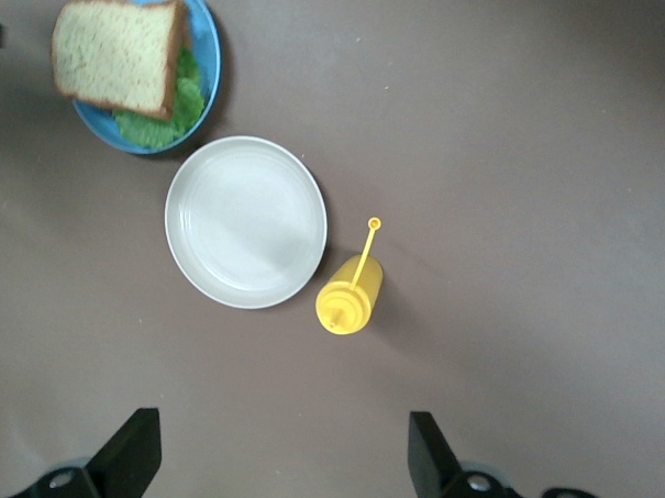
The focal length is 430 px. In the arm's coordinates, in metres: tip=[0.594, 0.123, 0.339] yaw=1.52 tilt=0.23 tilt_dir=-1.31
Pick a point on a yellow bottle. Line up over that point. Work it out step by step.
Yellow bottle: at (346, 299)
Going straight down, the gripper lands at: (352, 294)
Error right in the picture ≈ -0.005 m
Error up in the picture ≈ -0.004 m
Picture right, in the arm's axes = (cos(yaw), sin(yaw)) = (cos(1.52), sin(1.52)) = (0.051, 0.999)
Picture up, in the arm's axes = (-sin(yaw), cos(yaw)) = (-0.999, 0.051)
Move = error right × picture right + error up × picture up = -0.005 × (0.051, 0.999) + (-0.004) × (-0.999, 0.051) = (0.004, -0.005) m
Goal = tip + move = (0.594, 0.123) + (0.004, -0.005) = (0.598, 0.118) m
Distance to move = √(0.004² + (-0.005)²) = 0.006 m
Already lined up (within 0.02 m)? 0.006 < 0.02, so yes
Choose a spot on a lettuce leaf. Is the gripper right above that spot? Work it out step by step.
Lettuce leaf: at (143, 131)
Going straight down, the gripper lands at: (352, 294)
Error right in the picture ≈ -0.258 m
Error up in the picture ≈ 0.153 m
Picture right, in the arm's axes = (cos(yaw), sin(yaw)) = (cos(1.52), sin(1.52)) = (0.051, 0.999)
Picture up, in the arm's axes = (-sin(yaw), cos(yaw)) = (-0.999, 0.051)
Move = error right × picture right + error up × picture up = -0.258 × (0.051, 0.999) + 0.153 × (-0.999, 0.051) = (-0.166, -0.250) m
Goal = tip + move = (0.594, 0.123) + (-0.166, -0.250) = (0.428, -0.127) m
Distance to move = √((-0.166)² + (-0.250)²) = 0.300 m
Lined up (within 0.02 m)? 0.300 ≥ 0.02, so no
